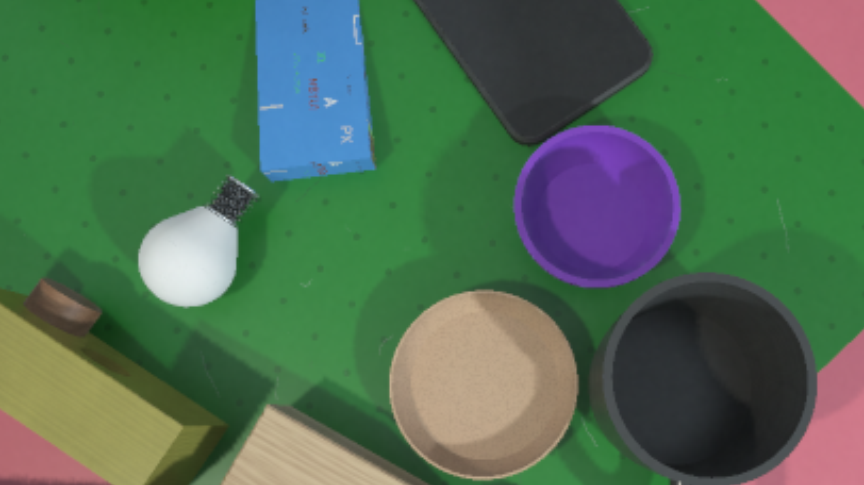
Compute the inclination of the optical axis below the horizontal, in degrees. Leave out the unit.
77
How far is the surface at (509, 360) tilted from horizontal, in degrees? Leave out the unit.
0
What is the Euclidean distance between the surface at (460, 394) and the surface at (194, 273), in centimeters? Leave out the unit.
11.9
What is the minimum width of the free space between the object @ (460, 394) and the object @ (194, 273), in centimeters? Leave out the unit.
7.5
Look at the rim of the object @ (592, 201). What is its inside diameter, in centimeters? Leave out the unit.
6.3
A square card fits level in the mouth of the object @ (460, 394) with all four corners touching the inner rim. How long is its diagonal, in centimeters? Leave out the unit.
7.5
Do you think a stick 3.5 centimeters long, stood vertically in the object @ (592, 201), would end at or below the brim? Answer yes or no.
No
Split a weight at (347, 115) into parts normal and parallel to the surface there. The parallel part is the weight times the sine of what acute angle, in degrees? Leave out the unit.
11
